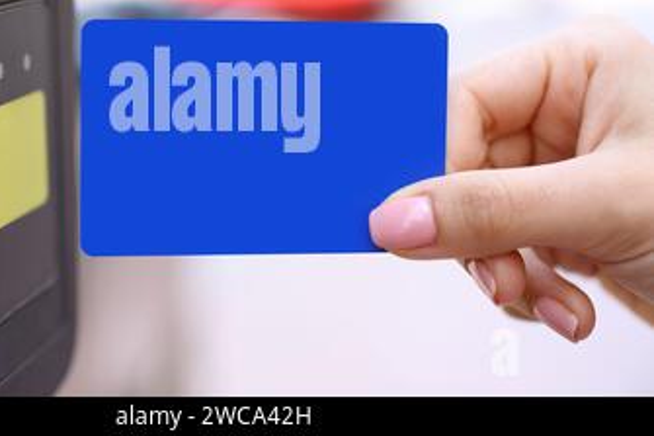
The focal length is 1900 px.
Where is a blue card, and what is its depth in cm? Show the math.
Position in the image: (252, 133)
Edges: (81, 157), (444, 106)
Apparent size = √((444 − 81)² + (157 − 106)²) = 367 px
Physical size ≈ 8.5 cm
Distance = focal length × physical size ÷ apparent size = 1900 × 8.5 ÷ 367 = 44.0 cm
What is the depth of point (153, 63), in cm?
43.5
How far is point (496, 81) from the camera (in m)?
0.54
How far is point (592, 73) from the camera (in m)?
0.53
